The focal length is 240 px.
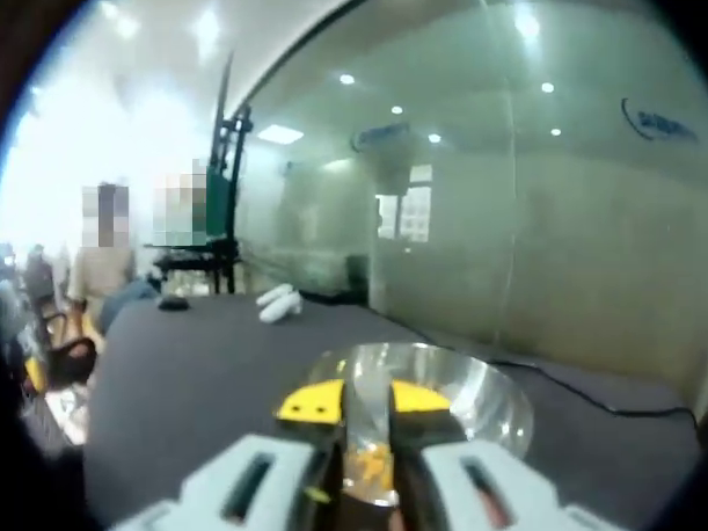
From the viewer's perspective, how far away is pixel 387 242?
68.9cm

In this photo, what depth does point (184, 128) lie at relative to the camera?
6.589 ft

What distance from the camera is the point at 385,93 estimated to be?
0.642 metres

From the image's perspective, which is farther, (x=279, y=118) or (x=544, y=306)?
(x=279, y=118)

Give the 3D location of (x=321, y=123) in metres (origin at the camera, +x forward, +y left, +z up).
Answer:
(0.914, 0.146, 0.609)

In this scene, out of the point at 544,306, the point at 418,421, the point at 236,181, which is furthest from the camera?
the point at 236,181

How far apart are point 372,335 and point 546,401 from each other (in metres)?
0.370

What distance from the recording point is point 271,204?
4.210ft

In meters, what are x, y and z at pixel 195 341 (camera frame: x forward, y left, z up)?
(0.376, 0.304, -0.141)

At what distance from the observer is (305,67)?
1.039 metres

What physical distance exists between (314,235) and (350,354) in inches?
30.73

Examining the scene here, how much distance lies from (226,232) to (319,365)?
817 millimetres

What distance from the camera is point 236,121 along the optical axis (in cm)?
77.5

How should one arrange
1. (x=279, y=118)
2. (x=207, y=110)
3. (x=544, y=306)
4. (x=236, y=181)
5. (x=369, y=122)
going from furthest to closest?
(x=207, y=110), (x=279, y=118), (x=236, y=181), (x=369, y=122), (x=544, y=306)

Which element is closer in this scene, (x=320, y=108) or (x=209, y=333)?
(x=209, y=333)

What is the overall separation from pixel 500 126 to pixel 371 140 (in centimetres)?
41.0

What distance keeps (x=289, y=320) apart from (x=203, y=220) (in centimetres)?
50.2

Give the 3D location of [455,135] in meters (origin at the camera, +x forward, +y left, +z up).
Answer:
(0.494, -0.243, 0.320)

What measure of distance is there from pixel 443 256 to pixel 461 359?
0.375m

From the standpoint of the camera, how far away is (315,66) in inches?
37.71

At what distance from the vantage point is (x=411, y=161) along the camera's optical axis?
0.600m

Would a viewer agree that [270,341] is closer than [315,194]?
Yes

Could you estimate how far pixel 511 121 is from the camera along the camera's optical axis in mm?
383
